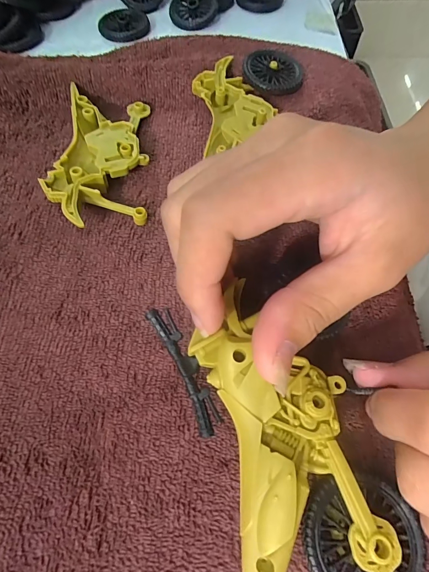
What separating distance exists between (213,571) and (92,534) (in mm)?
43

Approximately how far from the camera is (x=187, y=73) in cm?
21.1

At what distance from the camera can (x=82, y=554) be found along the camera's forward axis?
111 millimetres

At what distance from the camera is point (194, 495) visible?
11.9 cm

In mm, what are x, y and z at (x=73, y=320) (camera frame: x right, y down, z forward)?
(-64, 16, 149)

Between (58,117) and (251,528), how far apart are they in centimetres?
23.8

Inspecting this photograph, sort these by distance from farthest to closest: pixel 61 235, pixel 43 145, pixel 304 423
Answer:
pixel 43 145, pixel 61 235, pixel 304 423

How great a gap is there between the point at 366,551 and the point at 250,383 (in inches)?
2.22

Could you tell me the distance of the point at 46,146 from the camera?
19.8 centimetres

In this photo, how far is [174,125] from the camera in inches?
8.07

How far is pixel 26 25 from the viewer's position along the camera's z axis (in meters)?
0.25

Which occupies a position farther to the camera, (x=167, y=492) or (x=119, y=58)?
(x=119, y=58)

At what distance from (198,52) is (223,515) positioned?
0.27m

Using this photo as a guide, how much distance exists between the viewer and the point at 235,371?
0.381 feet

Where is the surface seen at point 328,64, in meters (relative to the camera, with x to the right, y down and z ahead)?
(0.078, -0.151, 0.225)

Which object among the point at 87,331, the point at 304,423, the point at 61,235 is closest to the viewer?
the point at 304,423

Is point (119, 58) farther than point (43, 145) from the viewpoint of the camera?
Yes

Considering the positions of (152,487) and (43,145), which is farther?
(43,145)

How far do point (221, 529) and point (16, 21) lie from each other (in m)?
0.34

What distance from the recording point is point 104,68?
203 mm

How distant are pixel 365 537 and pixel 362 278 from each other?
0.08 metres

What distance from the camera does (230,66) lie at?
21.6cm

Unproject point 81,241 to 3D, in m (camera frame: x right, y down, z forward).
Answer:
(-0.068, -0.023, 0.168)
